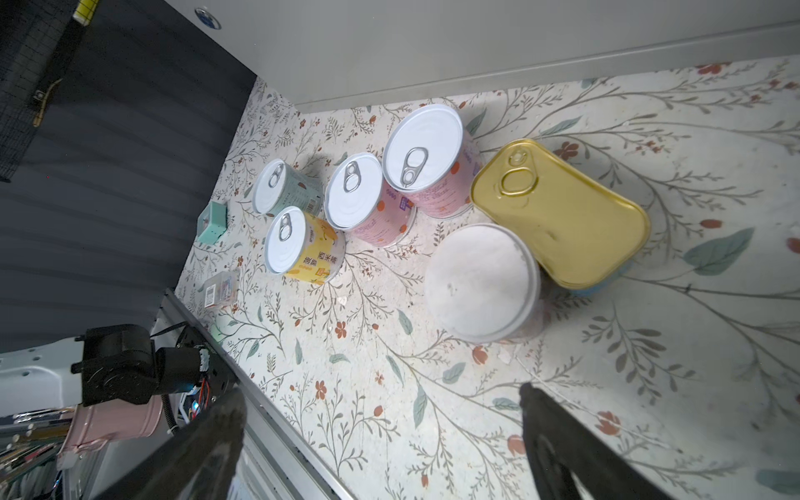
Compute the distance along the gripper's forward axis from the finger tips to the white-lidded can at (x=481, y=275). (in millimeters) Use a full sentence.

Measured along the approach axis, the fingertips are short of the white-lidded can at (x=481, y=275) by 73 millimeters.

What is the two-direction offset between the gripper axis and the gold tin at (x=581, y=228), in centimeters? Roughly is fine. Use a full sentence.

It's 11 centimeters right and 2 centimeters up in the gripper's frame.

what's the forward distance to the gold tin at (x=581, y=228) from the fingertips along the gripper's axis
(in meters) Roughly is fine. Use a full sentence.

Only counting the approach direction, the gold tin at (x=581, y=228) is forward of the fingertip plane by 0.08 meters.

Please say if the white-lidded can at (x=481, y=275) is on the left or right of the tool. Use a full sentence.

In this image, the white-lidded can at (x=481, y=275) sits on the gripper's right.

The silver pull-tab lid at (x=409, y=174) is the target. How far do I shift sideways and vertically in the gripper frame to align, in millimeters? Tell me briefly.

Move the gripper 23 millimeters right and 31 millimeters up.

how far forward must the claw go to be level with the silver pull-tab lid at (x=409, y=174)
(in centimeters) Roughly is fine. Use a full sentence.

The approach depth from the fingertips to the silver pull-tab lid at (x=409, y=174) is about 17 centimeters.

